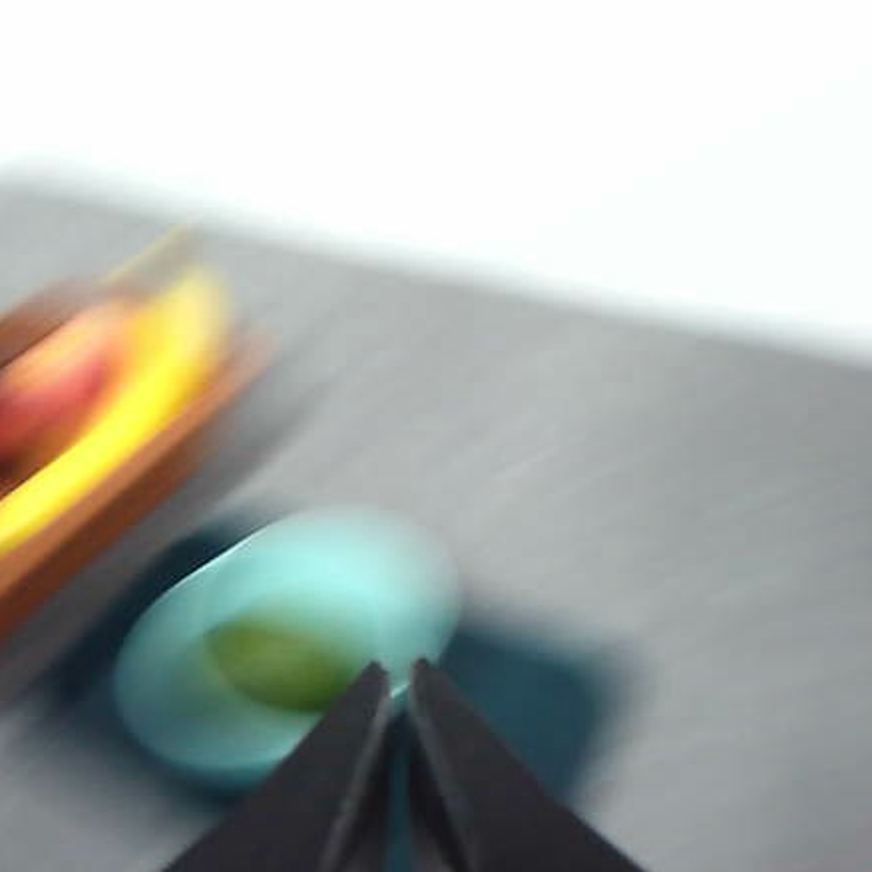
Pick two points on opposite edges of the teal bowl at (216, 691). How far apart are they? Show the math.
Real size ≈ 19.7 cm
Opposite edges: (132, 732), (436, 546)
Size in pixels = √((436 − 132)² + (732 − 546)²) = 356 px
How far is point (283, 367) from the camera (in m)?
0.686
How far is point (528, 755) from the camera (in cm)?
41.7
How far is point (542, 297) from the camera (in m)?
0.748
